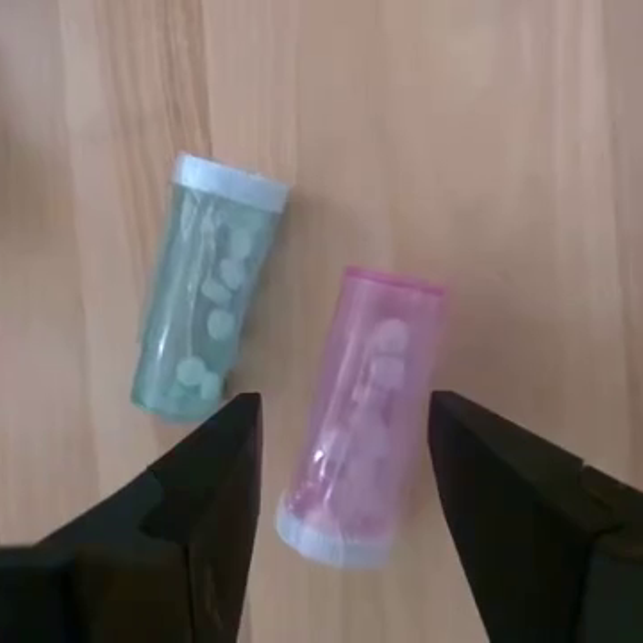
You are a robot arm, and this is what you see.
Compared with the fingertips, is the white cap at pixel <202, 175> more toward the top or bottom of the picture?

top

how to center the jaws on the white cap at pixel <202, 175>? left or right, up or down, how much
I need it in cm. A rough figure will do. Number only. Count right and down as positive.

-3, -4

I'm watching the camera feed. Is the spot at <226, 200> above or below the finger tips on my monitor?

above

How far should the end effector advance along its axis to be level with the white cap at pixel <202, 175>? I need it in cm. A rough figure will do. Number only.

3

